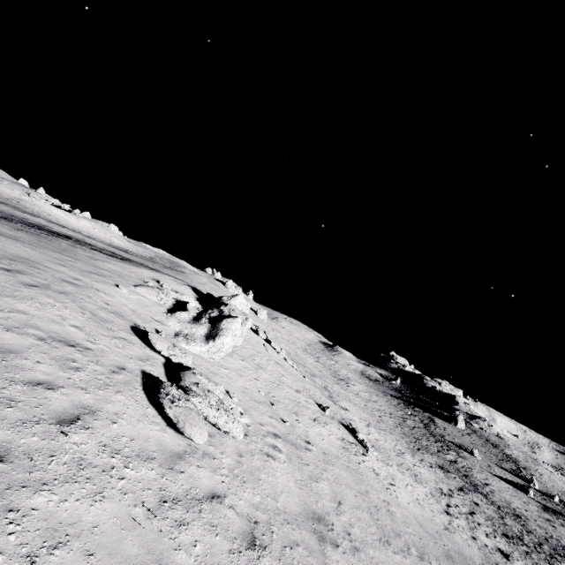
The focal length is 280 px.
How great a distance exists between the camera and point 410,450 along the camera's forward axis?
3341 centimetres

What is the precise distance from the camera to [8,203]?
1228 inches

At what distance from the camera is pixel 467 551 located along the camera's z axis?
1426 cm

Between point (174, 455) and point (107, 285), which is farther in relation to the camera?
point (107, 285)

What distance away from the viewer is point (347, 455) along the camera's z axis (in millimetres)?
16172

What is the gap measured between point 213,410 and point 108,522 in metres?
4.62

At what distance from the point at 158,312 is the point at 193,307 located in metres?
4.70

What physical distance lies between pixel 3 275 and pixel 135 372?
496cm

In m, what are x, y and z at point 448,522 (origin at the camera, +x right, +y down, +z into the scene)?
(10.00, 14.41, 16.98)

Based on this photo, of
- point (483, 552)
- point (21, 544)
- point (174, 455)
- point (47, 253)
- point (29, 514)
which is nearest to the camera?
point (21, 544)

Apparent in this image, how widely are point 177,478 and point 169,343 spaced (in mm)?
5625

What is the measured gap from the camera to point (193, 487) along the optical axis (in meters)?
5.83

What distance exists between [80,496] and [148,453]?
176 centimetres

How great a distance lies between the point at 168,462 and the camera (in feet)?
19.5

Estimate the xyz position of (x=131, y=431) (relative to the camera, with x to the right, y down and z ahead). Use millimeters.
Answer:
(-3184, 3147, 5977)

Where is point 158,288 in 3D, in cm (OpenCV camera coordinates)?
(-747, 35, 1702)

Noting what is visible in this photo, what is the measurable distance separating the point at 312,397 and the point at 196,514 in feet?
56.8

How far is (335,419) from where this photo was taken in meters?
21.4

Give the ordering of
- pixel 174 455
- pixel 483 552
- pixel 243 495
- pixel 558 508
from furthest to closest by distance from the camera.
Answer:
pixel 558 508, pixel 483 552, pixel 243 495, pixel 174 455

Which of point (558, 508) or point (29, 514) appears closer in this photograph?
point (29, 514)

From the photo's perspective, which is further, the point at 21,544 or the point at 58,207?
the point at 58,207

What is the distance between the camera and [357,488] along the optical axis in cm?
1271

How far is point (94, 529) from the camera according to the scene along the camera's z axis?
379 centimetres
